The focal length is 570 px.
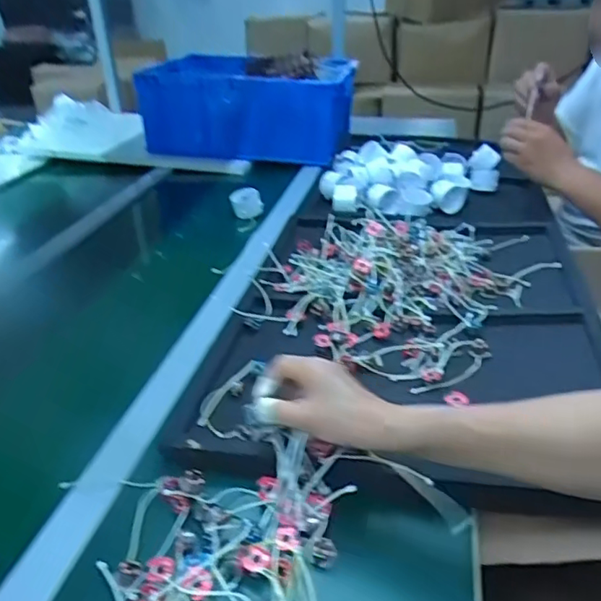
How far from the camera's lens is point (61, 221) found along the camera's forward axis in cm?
163.7

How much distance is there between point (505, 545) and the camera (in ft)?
1.517

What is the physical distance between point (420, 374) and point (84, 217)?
1.295 meters

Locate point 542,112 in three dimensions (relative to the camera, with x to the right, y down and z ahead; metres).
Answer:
(0.447, -0.347, 1.044)

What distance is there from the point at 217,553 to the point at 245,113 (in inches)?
42.22

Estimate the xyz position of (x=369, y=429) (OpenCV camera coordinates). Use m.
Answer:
(0.051, 0.095, 0.417)

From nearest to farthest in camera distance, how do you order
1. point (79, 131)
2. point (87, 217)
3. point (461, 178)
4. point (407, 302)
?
point (407, 302)
point (461, 178)
point (79, 131)
point (87, 217)

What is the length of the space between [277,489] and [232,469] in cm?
4.9

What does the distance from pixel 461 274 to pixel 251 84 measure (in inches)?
28.70

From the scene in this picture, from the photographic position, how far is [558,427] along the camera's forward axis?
0.356 meters

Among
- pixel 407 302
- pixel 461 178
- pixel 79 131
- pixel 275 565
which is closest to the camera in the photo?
pixel 275 565

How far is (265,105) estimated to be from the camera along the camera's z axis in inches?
49.57

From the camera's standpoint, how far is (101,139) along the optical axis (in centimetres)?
145.1

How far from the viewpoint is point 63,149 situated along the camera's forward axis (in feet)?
4.675

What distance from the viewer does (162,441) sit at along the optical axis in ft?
1.658

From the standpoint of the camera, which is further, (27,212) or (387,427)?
(27,212)

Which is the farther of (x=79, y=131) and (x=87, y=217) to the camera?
(x=87, y=217)

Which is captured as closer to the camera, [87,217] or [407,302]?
[407,302]

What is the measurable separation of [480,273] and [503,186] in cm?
43.5

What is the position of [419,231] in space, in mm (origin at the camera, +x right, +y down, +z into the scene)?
(169, -98, 803)

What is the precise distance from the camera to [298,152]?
129.8 cm

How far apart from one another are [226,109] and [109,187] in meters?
0.406

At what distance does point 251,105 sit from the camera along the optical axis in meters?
1.280
